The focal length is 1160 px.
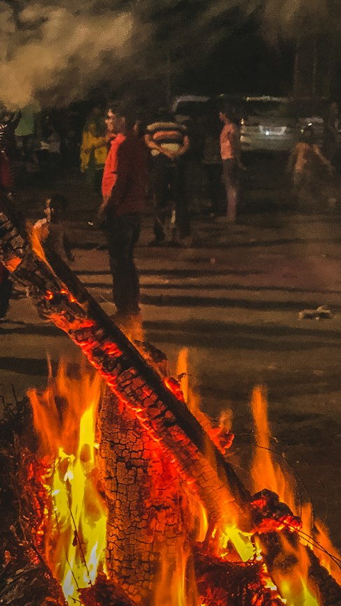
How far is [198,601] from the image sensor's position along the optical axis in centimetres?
317

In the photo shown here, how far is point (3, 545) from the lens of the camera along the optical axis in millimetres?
3421

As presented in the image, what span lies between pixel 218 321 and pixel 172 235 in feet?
24.0

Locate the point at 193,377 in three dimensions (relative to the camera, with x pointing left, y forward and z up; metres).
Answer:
(-0.18, 8.96, -0.58)

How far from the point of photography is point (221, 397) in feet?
28.5

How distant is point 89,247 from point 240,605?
15.3m

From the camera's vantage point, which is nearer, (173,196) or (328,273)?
(328,273)

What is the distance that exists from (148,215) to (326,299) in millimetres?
9817

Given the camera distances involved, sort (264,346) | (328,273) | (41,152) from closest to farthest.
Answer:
1. (264,346)
2. (328,273)
3. (41,152)

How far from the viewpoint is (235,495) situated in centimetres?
325

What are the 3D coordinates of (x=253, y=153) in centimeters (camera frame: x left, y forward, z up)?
(-230, 3315, 418)

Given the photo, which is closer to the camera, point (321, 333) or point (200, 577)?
point (200, 577)

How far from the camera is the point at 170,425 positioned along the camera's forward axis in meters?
3.26

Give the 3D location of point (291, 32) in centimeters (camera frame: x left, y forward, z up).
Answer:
(-278, 2769, 624)

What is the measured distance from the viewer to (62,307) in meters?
3.20

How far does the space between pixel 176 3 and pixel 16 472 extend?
10.7 m

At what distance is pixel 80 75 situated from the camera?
8230mm

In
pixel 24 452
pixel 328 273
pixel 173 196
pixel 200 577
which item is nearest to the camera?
pixel 200 577

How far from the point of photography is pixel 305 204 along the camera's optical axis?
26759 millimetres

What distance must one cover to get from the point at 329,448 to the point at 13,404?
7.09 ft

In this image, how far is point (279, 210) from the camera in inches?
990

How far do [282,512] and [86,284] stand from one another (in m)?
11.1

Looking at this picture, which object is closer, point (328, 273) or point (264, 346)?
point (264, 346)
